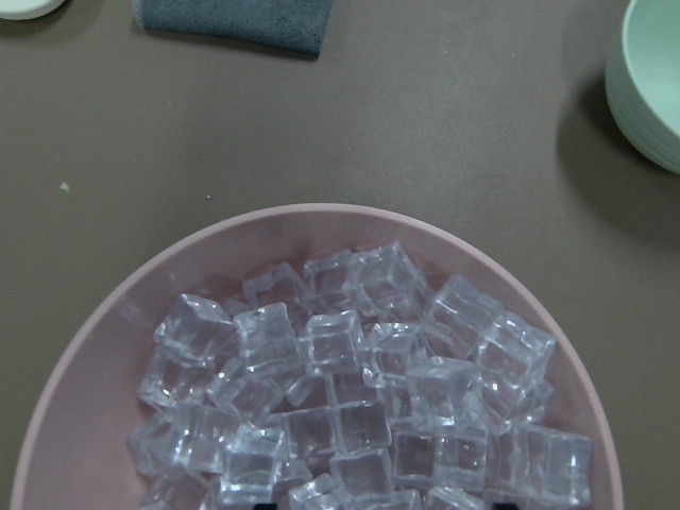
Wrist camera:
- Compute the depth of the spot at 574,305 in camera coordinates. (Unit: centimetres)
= 28.4
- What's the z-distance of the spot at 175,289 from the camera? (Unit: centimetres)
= 19.8
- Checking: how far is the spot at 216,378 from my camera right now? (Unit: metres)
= 0.209
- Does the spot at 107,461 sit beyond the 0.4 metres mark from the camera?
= No.
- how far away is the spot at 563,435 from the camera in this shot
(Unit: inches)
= 7.0
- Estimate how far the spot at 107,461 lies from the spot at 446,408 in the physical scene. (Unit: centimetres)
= 13.8
